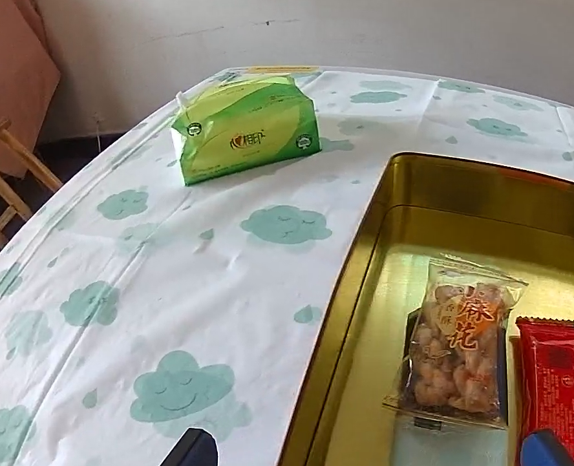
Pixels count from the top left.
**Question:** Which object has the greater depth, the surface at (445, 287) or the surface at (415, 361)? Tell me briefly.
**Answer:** the surface at (445, 287)

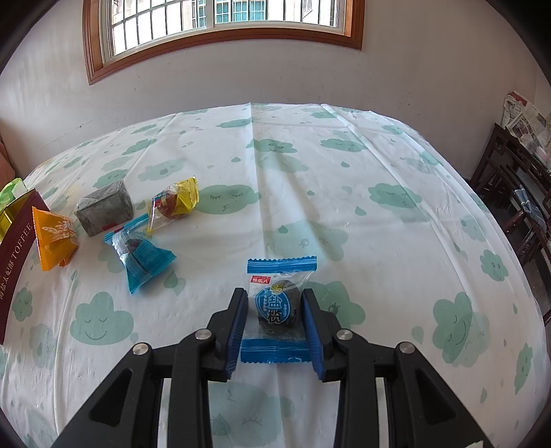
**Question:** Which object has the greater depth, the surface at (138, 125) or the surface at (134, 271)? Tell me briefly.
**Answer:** the surface at (138, 125)

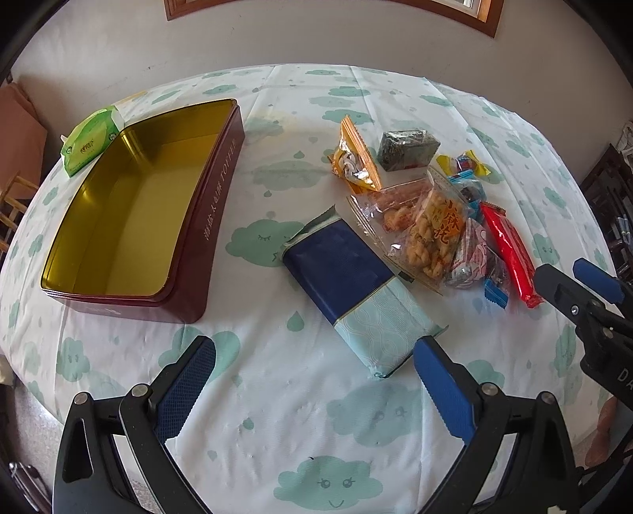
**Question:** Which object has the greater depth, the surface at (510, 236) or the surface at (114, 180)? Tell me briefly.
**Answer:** the surface at (114, 180)

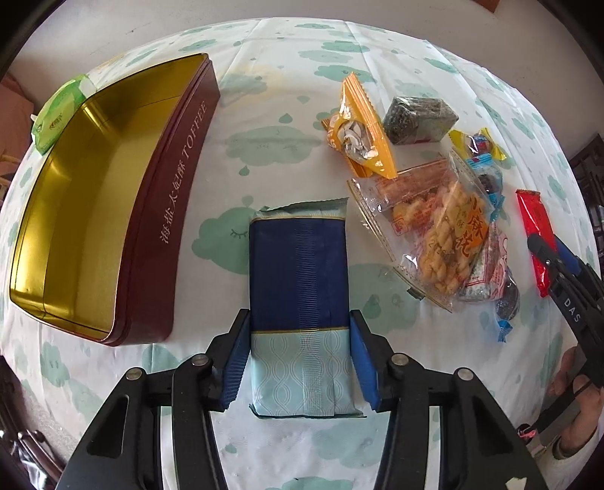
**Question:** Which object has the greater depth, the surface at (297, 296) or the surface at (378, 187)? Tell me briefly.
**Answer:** the surface at (378, 187)

